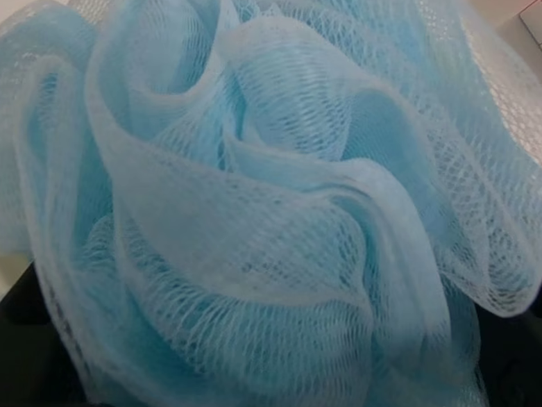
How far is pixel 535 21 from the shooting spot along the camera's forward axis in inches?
8.80

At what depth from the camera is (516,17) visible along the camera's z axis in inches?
9.18

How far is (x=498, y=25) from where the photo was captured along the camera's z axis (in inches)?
9.18

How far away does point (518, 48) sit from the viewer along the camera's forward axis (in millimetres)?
232
